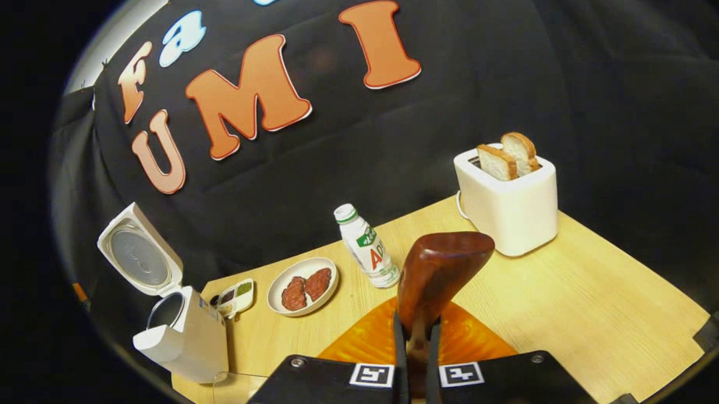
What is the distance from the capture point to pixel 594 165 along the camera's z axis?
19.64 inches

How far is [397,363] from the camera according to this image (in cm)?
7.8

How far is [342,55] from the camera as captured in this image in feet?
1.811

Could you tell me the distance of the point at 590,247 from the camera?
10.48 inches

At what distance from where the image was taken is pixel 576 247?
0.286 m

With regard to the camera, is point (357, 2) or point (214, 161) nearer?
point (357, 2)

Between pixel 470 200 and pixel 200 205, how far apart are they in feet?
2.679

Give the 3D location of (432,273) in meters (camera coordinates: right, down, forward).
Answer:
(0.024, 0.028, 0.080)

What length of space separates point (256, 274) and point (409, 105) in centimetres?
73.8

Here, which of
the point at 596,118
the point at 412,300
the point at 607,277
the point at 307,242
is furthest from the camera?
the point at 307,242

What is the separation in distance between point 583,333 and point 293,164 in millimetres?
747

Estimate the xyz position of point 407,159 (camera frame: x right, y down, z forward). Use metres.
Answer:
(0.132, -0.135, 0.681)

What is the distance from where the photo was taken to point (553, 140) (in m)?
0.603

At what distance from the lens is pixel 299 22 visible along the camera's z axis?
50.4 centimetres

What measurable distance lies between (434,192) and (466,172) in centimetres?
34.5

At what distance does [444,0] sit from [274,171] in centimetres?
75.7

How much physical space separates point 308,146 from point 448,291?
0.636m

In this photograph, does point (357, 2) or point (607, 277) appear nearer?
point (607, 277)

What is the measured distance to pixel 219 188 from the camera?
2.339 feet

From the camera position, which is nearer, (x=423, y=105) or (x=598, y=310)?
(x=598, y=310)

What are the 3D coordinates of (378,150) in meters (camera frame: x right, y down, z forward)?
(0.050, -0.160, 0.669)

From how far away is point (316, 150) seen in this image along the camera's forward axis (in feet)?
2.189

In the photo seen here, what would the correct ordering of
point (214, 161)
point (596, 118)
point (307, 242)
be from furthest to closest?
point (307, 242) → point (214, 161) → point (596, 118)
